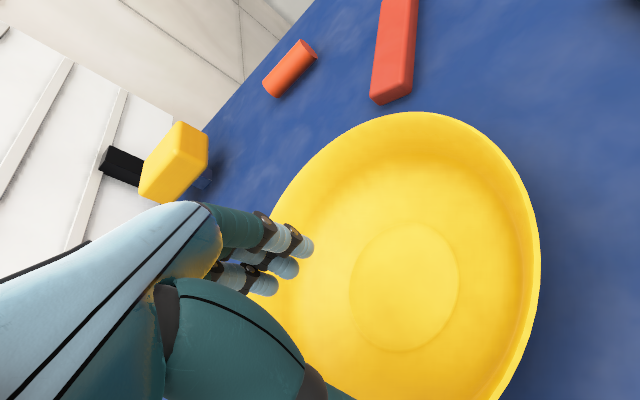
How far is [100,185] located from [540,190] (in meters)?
0.60

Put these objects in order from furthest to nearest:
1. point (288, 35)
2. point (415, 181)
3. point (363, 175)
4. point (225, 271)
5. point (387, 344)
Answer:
point (288, 35) > point (363, 175) > point (415, 181) > point (387, 344) > point (225, 271)

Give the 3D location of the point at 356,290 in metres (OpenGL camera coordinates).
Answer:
(0.025, -0.063, -0.253)

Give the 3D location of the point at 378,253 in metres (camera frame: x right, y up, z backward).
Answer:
(0.040, -0.037, -0.252)

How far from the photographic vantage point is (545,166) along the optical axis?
0.20 m

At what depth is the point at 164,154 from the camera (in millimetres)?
464

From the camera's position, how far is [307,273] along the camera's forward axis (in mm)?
276

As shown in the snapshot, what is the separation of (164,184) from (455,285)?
1.308 feet

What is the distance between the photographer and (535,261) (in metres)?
0.14

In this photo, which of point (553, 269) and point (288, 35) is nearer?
point (553, 269)

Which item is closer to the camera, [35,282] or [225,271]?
[35,282]

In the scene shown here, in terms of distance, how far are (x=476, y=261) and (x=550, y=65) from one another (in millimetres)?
132

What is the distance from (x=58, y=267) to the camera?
68mm

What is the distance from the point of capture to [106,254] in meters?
0.07

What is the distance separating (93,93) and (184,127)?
329 millimetres

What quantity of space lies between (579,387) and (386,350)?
95 mm

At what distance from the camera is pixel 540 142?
21.0 cm

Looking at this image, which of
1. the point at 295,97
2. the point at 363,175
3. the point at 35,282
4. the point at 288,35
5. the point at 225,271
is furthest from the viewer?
the point at 288,35

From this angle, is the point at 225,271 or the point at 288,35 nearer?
the point at 225,271

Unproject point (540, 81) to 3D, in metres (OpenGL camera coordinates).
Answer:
(0.136, 0.073, -0.225)

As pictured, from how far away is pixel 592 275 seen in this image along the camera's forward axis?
16.9cm

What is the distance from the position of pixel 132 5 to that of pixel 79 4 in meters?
0.20

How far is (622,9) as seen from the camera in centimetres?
20.7
